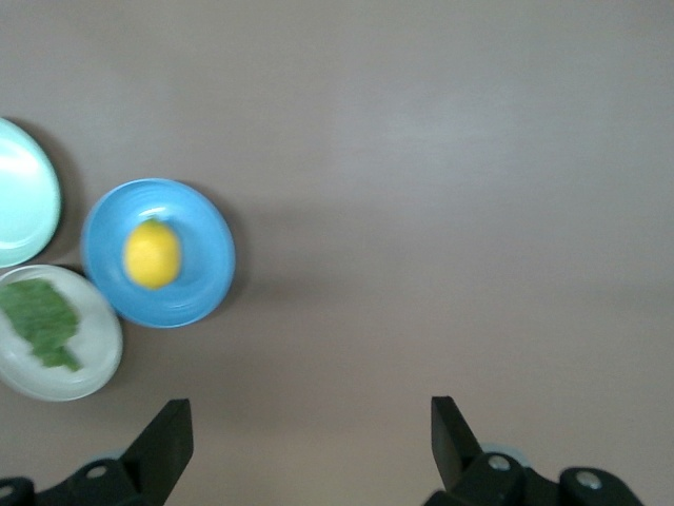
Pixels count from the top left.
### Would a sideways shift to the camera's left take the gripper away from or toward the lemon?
toward

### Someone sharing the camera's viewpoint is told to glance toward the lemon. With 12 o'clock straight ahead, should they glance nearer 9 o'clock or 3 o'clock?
9 o'clock

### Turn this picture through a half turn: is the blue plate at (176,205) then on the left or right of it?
right

